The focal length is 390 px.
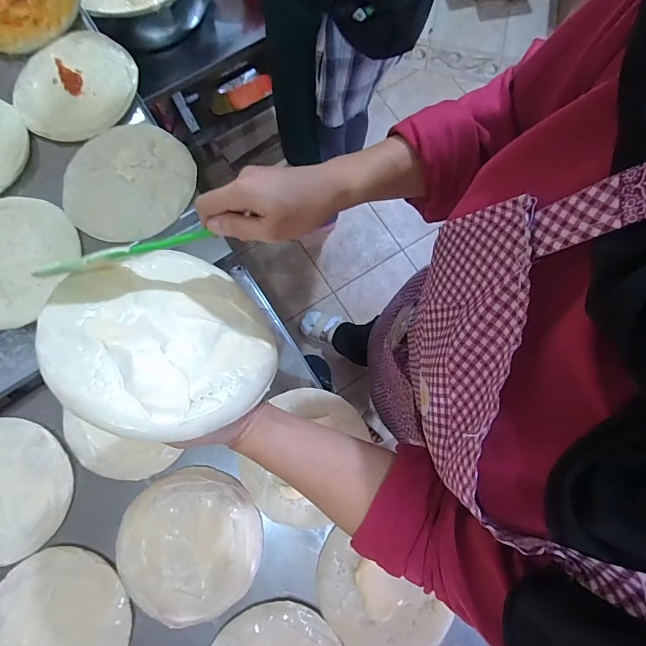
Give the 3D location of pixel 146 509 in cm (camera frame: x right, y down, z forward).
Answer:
(-26.0, 27.4, 57.6)

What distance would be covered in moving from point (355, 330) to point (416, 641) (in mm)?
837

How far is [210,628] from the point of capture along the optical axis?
1.821 feet

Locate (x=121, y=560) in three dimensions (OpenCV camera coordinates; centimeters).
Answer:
(-29.3, 34.6, 56.9)

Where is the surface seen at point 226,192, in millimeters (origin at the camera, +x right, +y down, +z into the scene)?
(-79, -107, 323)

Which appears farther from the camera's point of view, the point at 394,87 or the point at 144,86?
the point at 394,87

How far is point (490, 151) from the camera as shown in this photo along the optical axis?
32.1 cm

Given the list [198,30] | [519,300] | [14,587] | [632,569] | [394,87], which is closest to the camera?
[632,569]

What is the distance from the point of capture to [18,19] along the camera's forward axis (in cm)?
67.0

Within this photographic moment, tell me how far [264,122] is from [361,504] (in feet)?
4.31

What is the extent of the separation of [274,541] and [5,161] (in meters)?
0.72

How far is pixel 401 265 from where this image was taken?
145.0 cm

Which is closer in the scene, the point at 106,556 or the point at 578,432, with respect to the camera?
the point at 578,432

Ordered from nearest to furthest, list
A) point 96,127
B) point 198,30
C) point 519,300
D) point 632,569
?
point 632,569
point 519,300
point 96,127
point 198,30

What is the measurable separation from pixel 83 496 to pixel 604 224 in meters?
0.70

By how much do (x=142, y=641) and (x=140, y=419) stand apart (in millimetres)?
457

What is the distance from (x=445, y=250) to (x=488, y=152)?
0.11m

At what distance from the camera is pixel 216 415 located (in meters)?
0.33

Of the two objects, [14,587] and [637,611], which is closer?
[637,611]

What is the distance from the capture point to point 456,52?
160.7cm

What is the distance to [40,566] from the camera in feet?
1.82

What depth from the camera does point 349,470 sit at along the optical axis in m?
0.34

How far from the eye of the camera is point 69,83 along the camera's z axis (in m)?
0.64
